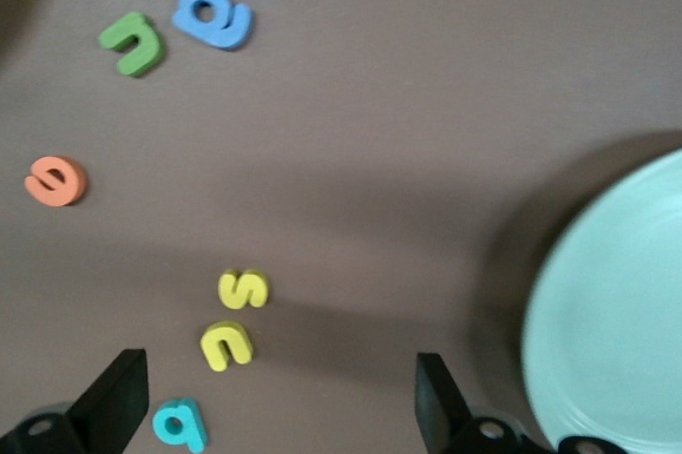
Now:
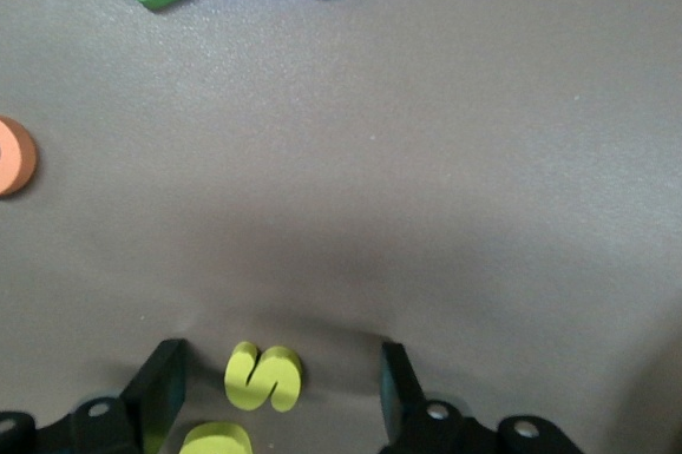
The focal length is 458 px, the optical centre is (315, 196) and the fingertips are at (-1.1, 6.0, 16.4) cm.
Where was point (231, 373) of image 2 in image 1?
[222, 287]
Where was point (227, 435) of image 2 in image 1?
[227, 326]
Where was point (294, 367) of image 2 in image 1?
[261, 279]
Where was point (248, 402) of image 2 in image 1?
[236, 304]
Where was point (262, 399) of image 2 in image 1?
[244, 301]
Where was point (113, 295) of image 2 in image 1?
[145, 253]
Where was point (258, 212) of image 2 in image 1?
[223, 185]
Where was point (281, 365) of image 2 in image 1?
[253, 279]
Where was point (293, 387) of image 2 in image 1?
[262, 291]
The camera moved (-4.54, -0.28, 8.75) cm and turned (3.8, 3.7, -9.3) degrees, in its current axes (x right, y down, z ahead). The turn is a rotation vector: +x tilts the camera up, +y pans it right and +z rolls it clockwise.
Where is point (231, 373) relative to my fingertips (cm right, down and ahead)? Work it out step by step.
Match in image 1: (222, 287)
Lens distortion: small
With the camera's turn undone = (222, 287) rotated by (-3.8, -3.7, 9.3) degrees = (173, 301)
Shift in y = 301 - 373 = -72 px
Pixels from centre = 301 - 196 = 105 px
Depth = (focal length · move down - pixels from centre · move ahead) / shift = (458 · (-0.28) - 105 · 8.75) / (-72) = (-128.24 - 918.75) / (-72) = -1046.99 / (-72) = 14.5 cm
Right of the camera = (x - centre x) · depth / focal length = (231 - 315) · 14.5 / 458 = -2.7 cm
Down from the camera = (y - centre y) · depth / focal length = (373 - 196) · 14.5 / 458 = 5.6 cm
From the fingertips = (right, down, depth) - fingertips = (-2.7, 5.6, 14.5) - (-1.1, 6.0, 16.4) = (-1.6, -0.4, -1.9) cm
Would the fingertips close on that exact spot? yes
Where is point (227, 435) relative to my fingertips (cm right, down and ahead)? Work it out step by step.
Match in image 1: (227, 326)
Lens distortion: small
With the camera's turn undone = (227, 326) rotated by (-3.8, -3.7, 9.3) degrees = (171, 343)
Shift in y = 343 - 435 = -92 px
Pixels from centre = 343 - 196 = 147 px
Depth = (focal length · move down - pixels from centre · move ahead) / shift = (458 · (-0.28) - 147 · 8.75) / (-92) = (-128.24 - 1286.25) / (-92) = -1414.49 / (-92) = 15.4 cm
Right of the camera = (x - centre x) · depth / focal length = (227 - 315) · 15.4 / 458 = -3.0 cm
Down from the camera = (y - centre y) · depth / focal length = (435 - 196) · 15.4 / 458 = 8.0 cm
From the fingertips = (right, down, depth) - fingertips = (-3.0, 8.0, 15.4) - (-1.1, 6.0, 16.4) = (-1.9, 2.0, -1.0) cm
Would the fingertips close on that exact spot? no
